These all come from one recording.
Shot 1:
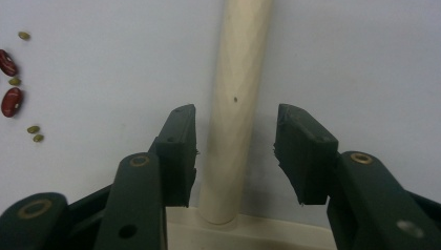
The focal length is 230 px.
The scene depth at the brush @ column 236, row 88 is 10.5 cm.
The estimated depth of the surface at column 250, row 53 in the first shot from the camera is 10.5 cm.
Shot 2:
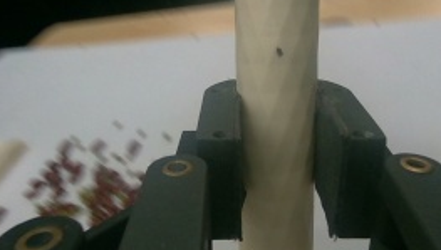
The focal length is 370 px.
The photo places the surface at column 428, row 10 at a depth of 32.4 cm.
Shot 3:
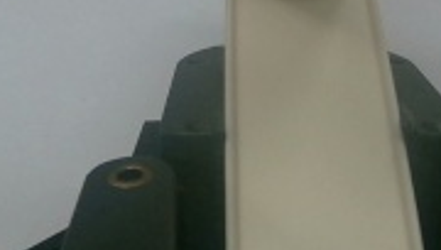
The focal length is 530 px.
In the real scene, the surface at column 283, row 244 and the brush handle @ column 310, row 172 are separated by 1.1 cm, point to point.
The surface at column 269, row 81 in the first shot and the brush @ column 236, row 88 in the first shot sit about 2.6 cm from each other.
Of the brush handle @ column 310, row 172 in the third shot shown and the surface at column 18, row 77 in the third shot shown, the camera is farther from the surface at column 18, row 77 in the third shot shown.
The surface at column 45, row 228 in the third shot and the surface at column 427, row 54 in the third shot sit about 14.1 cm from each other.
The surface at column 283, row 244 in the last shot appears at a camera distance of 7.0 cm.
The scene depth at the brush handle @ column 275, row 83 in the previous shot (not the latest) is 8.6 cm.
